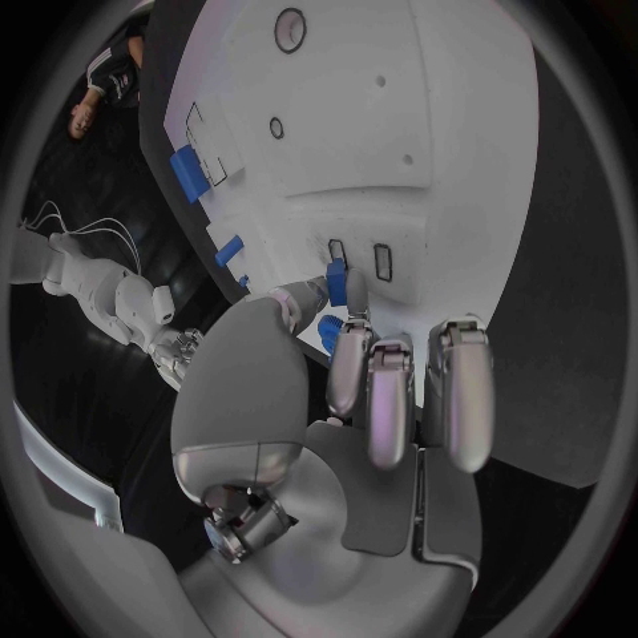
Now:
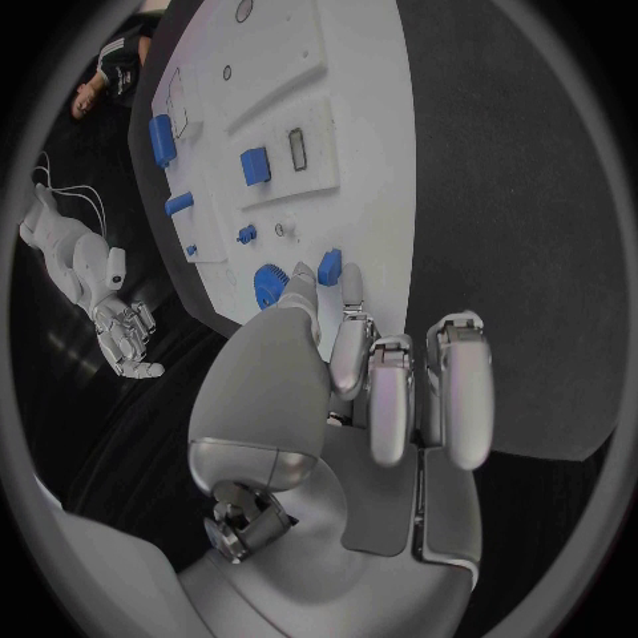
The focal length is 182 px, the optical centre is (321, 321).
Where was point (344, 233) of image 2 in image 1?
[414, 326]
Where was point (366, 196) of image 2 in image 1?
[440, 312]
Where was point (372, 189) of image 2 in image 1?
[447, 310]
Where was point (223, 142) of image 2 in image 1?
[277, 200]
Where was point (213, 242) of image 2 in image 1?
[270, 281]
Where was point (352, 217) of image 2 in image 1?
[424, 320]
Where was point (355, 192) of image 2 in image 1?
[431, 306]
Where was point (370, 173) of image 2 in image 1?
[448, 299]
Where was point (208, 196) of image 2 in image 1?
[260, 241]
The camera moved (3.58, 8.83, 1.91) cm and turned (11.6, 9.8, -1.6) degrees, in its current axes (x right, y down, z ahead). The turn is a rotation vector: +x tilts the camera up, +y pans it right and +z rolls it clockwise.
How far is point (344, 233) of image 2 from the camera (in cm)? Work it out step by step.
Same point in image 1: (414, 326)
Lens distortion: too large to triangulate
Estimated depth ≈ 13.0 cm
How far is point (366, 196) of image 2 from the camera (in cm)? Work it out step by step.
Same point in image 1: (440, 312)
Lens distortion: too large to triangulate
Estimated depth ≈ 10.8 cm
